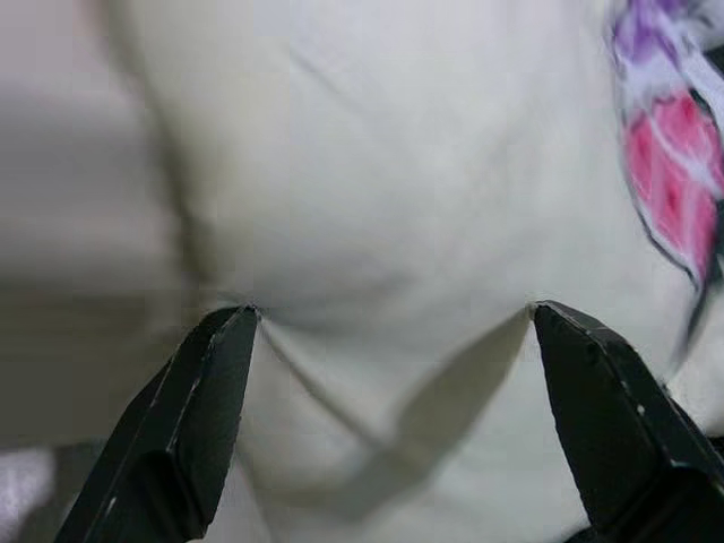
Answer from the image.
(1) Quick one: the surface at 671,135 nearer the lens than the surface at 601,389?
Solution: no
(2) Going by depth from the camera, is the surface at 485,403 the nearer one relative to the cream fabric at 386,203?
Solution: no
(3) Check which of the surface at 216,398 and the surface at 519,327 is farther from the camera.
Solution: the surface at 519,327
(4) If you stretched a string from the surface at 431,232 straight to the cream fabric at 386,203, how long would it be in cm?
Solution: 1.3 centimetres
(5) Is distance camera to the surface at 431,232 smaller than 20 centimetres?
Solution: yes
(6) Measure how far the surface at 389,145 and the surface at 601,389 are from each other. I need it in cm.
Solution: 5.8 centimetres
(7) depth from camera for the surface at 389,145
I need it in cm.
Solution: 8.7 centimetres
